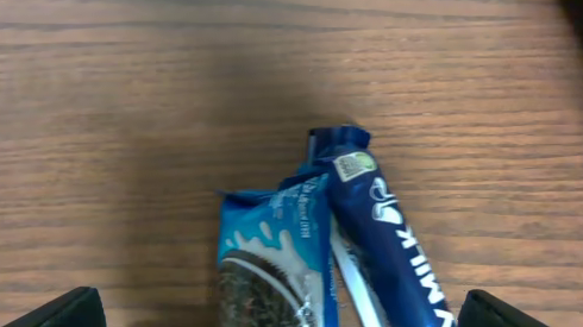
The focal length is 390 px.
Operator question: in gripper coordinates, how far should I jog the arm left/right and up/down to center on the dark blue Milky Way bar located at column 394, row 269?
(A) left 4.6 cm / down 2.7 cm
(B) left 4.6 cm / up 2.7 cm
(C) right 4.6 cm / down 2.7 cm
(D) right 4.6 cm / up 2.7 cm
(C) right 4.6 cm / down 2.7 cm
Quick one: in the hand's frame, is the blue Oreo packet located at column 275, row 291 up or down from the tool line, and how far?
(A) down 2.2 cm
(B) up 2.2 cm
(A) down 2.2 cm
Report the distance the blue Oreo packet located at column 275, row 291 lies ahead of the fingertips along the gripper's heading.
3.0 cm
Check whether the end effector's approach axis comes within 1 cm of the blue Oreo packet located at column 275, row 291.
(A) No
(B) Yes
(A) No
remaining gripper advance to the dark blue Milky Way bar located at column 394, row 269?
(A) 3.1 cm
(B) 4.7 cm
(B) 4.7 cm
